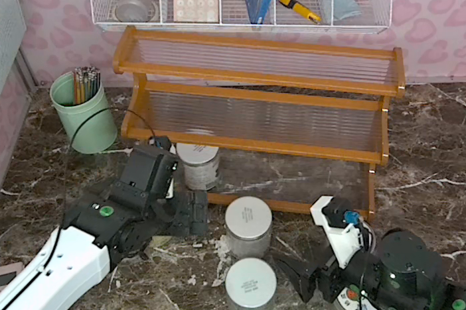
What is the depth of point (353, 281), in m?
0.663
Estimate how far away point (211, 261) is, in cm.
94.0
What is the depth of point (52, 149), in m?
1.111
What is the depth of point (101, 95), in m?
1.026
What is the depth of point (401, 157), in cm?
109.0
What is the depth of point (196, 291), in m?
0.901
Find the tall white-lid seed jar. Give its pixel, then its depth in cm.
(249, 218), 88.1 cm
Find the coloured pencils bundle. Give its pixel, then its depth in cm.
(86, 79), 100.9 cm
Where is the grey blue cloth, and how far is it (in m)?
(344, 6), 1.025 m
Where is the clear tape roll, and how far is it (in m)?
(131, 10), 0.980 m
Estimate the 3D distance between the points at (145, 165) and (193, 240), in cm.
39.2
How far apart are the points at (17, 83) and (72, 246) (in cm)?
82.4
